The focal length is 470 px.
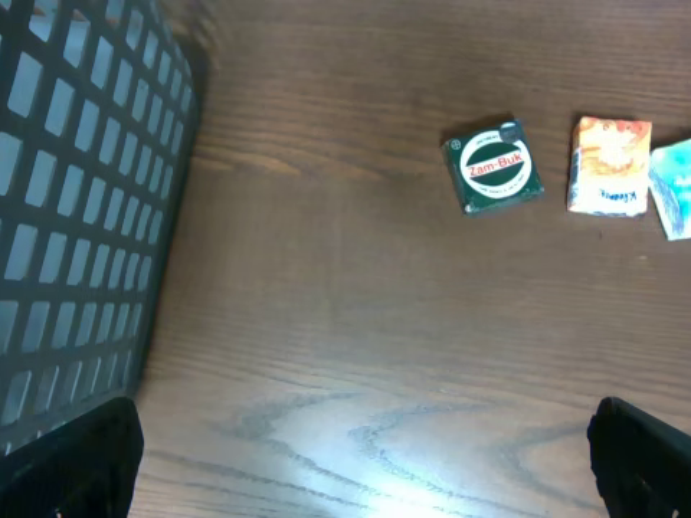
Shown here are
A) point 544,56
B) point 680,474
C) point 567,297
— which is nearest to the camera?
point 680,474

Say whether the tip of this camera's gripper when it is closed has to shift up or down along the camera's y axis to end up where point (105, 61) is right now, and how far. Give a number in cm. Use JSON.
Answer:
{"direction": "up", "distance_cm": 14.1}

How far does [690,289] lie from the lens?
0.365 meters

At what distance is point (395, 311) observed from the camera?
38.7cm

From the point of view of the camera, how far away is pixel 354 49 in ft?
1.376

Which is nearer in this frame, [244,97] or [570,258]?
[570,258]

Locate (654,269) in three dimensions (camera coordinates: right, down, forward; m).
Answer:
(0.252, 0.009, 0.370)

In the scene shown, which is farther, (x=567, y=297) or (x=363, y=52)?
(x=363, y=52)

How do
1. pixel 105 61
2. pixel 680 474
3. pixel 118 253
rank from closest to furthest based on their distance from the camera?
pixel 680 474 < pixel 105 61 < pixel 118 253

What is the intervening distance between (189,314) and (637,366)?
0.370 meters

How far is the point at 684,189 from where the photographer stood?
0.344m

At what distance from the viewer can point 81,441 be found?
0.268 feet

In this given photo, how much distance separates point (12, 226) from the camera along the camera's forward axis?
0.209 meters

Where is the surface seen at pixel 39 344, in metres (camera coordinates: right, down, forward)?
(-0.157, 0.044, 0.243)

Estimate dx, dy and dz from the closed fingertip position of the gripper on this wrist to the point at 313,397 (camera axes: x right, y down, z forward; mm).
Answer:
(-28, 80, 289)

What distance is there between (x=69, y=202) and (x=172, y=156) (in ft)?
0.423

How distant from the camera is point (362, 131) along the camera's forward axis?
409 millimetres

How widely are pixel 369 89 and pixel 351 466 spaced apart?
32.0 cm

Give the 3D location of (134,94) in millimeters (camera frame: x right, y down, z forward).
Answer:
(-130, -102, 292)

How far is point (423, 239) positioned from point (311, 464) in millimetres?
205

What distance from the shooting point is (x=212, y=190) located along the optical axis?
0.415 metres

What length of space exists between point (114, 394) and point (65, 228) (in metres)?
0.153

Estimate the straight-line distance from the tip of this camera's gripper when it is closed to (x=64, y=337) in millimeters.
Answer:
232

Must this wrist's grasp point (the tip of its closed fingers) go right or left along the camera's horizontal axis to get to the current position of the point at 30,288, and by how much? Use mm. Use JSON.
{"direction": "left", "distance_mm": 154}

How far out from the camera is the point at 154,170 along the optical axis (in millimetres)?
340

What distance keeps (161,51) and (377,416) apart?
313 mm
